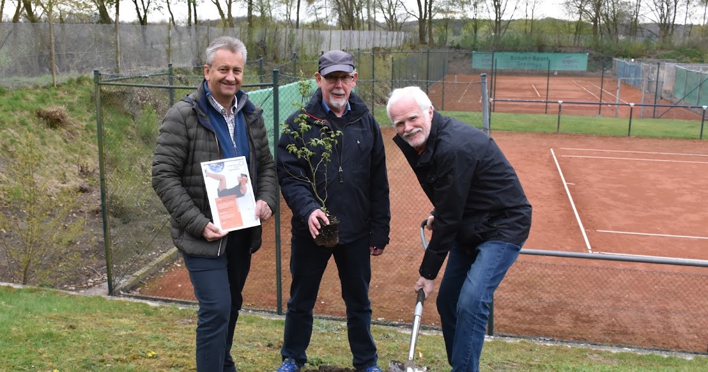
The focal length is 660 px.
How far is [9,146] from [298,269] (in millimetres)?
10553

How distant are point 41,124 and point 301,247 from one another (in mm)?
12165

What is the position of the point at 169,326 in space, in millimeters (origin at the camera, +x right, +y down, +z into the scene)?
(-1614, 1226, 5742)

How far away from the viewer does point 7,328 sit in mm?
4855

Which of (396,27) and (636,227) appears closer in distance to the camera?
(636,227)

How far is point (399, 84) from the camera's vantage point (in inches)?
1038

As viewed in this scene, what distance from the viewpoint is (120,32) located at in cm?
2242

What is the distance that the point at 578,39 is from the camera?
58.6 meters

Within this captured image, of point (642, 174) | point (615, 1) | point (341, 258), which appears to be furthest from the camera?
point (615, 1)

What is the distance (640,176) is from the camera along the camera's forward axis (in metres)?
16.5

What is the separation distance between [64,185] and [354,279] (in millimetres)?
9678

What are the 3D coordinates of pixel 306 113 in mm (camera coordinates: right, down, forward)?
(-296, -451, 4090)

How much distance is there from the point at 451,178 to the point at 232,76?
1.31 meters

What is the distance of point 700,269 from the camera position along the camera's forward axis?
30.9 feet

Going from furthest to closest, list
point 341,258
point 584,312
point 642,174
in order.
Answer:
1. point 642,174
2. point 584,312
3. point 341,258

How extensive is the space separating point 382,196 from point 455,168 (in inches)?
32.7

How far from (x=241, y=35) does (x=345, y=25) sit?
30482 mm

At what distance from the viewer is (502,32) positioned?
74062 mm

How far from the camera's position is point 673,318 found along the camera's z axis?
7633mm

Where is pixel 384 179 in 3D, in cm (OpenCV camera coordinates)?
(20, -4, 421)

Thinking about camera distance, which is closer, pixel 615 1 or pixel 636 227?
pixel 636 227

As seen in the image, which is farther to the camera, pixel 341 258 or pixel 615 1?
pixel 615 1

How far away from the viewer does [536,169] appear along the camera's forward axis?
17234 mm
